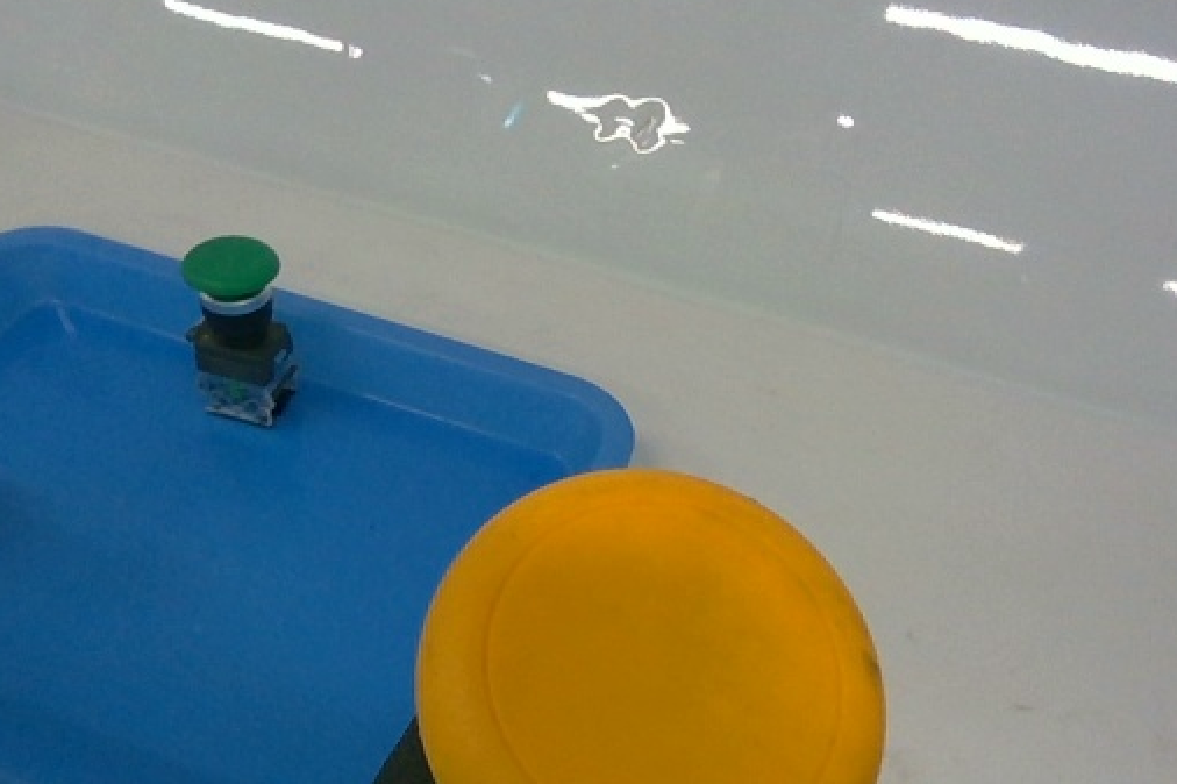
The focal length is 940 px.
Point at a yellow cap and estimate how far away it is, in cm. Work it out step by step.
Position in the image: (652, 685)
Endpoints: (417, 701), (882, 701)
Size in the image = 882 - 417 = 465 px
True size ≈ 3.7 cm
Distance from the camera = focal length × true size / size in the image = 940 × 3.7 / 465 = 7.5 cm
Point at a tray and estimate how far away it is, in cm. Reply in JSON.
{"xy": [124, 661], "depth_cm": 32.9}
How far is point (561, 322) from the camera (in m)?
0.496
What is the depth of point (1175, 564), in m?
0.419
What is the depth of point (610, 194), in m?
0.529
